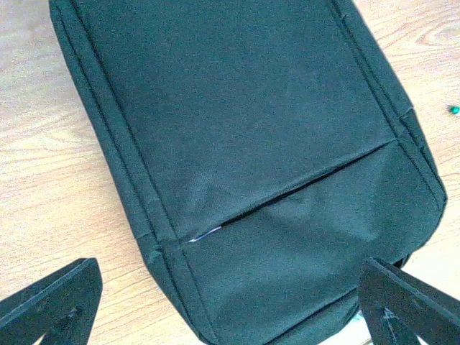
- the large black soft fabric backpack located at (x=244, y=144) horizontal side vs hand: right
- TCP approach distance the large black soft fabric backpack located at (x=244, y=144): 178 mm
